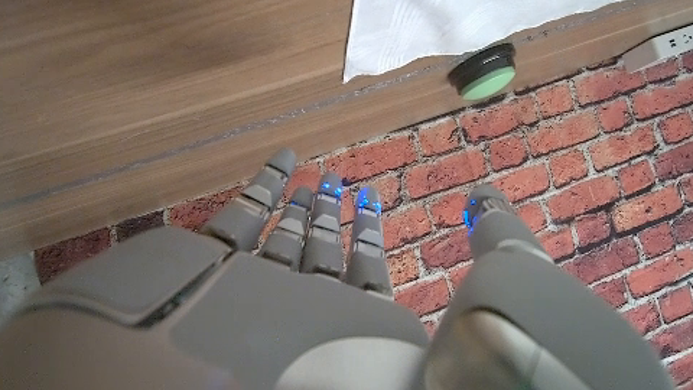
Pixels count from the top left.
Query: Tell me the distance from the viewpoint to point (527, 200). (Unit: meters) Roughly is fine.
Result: about 0.67 meters
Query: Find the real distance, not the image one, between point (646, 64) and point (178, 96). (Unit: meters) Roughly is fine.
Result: about 0.89 meters
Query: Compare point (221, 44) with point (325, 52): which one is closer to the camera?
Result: point (221, 44)
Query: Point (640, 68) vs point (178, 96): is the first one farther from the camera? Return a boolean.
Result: true
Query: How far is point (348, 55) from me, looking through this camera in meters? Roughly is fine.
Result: about 0.28 meters
